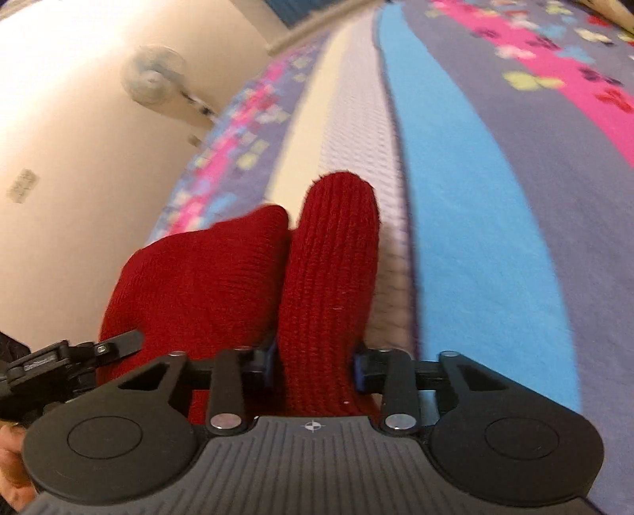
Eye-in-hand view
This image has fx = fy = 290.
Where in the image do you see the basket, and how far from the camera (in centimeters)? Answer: no basket in view
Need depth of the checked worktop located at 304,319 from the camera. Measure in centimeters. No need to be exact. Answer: no checked worktop in this image
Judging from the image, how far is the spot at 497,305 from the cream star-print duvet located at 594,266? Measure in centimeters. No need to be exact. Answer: not in this picture
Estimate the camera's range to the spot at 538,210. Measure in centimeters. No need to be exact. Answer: 17
